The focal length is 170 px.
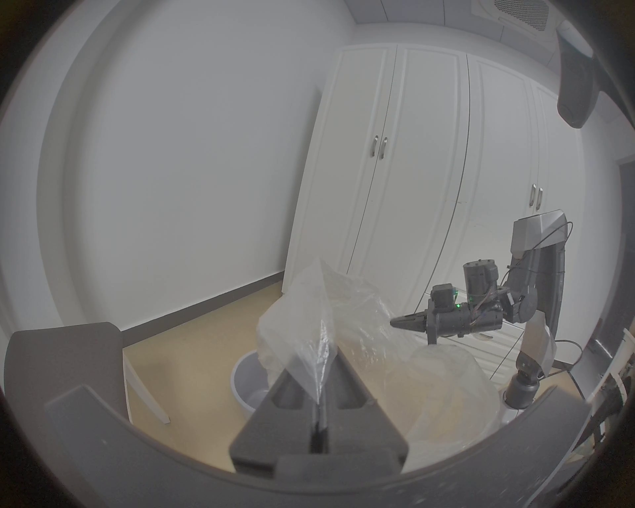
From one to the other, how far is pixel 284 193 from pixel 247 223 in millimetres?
356

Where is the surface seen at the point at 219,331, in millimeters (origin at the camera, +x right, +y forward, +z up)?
(-516, 782, -406)

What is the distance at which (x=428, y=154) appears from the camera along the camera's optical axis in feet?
2.017

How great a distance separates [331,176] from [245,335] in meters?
0.952

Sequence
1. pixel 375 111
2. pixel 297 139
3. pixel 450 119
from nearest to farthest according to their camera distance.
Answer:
1. pixel 450 119
2. pixel 375 111
3. pixel 297 139

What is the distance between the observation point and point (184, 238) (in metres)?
0.651

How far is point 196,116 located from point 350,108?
74.1 cm

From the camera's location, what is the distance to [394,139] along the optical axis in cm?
67.0

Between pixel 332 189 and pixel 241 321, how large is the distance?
89.6 centimetres

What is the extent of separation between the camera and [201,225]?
0.709 meters

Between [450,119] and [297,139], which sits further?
[297,139]

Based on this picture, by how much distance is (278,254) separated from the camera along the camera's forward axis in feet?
4.378

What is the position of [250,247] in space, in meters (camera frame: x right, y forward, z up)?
(-0.423, 1.044, 0.042)

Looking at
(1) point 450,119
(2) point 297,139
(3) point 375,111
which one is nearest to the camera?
(1) point 450,119

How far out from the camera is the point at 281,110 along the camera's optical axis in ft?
2.673

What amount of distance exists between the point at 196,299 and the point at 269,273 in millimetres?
590

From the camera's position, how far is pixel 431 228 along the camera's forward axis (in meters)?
0.670

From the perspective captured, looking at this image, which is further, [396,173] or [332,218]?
[332,218]

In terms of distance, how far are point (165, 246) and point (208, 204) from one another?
0.274 m

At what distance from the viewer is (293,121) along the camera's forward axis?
93.5 cm

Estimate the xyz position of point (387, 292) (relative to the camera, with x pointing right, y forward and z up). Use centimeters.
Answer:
(35.4, 81.3, -19.2)

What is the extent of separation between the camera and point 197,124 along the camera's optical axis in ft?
1.649
